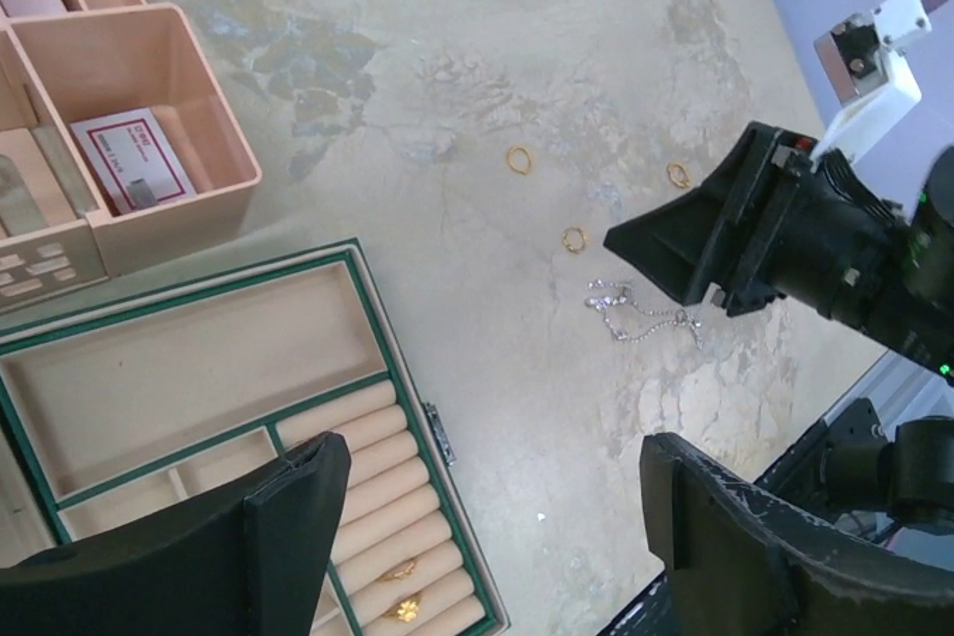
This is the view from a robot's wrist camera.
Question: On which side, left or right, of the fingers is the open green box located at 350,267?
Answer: Left

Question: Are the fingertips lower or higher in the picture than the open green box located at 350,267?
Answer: Lower

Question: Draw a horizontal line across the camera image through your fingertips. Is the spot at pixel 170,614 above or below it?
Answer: Below

